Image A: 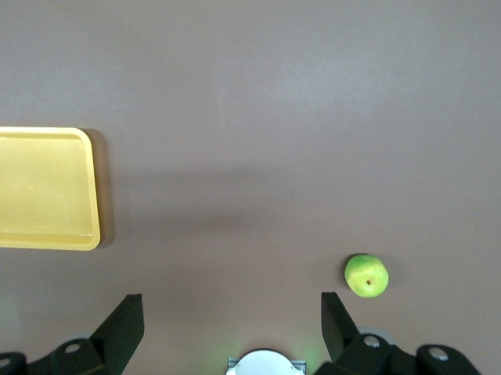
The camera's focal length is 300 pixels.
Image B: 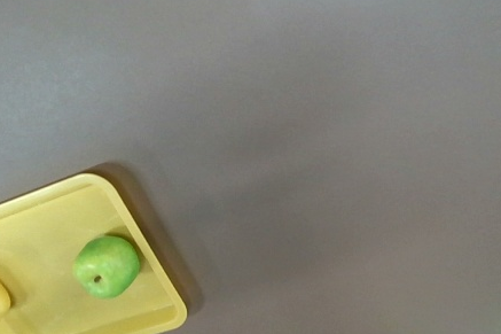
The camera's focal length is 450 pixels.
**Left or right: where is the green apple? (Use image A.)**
Right.

